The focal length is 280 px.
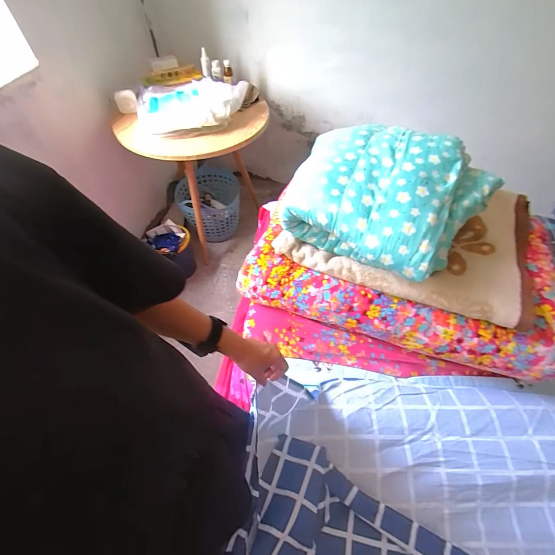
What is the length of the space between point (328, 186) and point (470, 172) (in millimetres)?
371

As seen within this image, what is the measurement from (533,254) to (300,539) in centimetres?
94.0

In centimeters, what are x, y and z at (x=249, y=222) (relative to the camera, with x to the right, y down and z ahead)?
(-17.5, -34.4, 176.6)

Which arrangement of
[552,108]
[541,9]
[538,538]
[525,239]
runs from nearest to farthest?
1. [538,538]
2. [525,239]
3. [541,9]
4. [552,108]

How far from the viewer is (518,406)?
0.757 meters

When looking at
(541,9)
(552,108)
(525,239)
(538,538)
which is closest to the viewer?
(538,538)

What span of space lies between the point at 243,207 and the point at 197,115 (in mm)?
908

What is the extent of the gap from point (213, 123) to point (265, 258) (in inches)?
24.30

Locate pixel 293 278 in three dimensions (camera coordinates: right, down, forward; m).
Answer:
(0.048, 0.002, 0.840)

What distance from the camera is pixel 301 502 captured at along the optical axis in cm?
63.4

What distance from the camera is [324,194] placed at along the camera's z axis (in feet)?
2.193

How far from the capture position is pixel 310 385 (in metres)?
0.834

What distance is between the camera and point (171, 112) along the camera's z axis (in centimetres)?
107.4

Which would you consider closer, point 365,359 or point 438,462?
point 438,462

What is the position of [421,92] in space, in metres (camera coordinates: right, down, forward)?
(0.729, -0.939, 1.441)

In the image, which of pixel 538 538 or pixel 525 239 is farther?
pixel 525 239

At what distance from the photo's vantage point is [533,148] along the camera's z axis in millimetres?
1564

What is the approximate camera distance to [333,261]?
81.7 centimetres

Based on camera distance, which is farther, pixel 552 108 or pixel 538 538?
pixel 552 108

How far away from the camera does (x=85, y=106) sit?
3.415 feet

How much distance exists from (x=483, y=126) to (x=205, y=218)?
1.631 metres

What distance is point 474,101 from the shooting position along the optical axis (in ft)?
4.934

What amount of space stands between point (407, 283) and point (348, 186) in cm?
29.4
